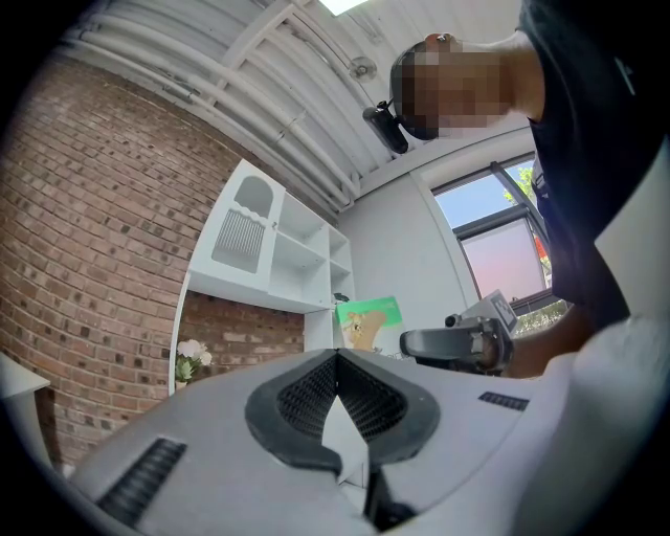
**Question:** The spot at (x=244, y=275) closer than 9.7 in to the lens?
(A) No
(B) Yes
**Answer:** (A)

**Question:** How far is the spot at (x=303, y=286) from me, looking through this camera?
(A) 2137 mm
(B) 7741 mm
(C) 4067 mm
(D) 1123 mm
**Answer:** (D)

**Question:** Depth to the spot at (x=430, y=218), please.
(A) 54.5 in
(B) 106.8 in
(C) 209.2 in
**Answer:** (A)

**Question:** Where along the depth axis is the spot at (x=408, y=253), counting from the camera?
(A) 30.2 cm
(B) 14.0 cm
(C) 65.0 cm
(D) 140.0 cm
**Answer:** (D)

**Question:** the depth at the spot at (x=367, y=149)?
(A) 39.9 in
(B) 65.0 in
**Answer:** (B)

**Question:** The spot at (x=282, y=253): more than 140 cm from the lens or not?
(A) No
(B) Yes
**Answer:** (A)

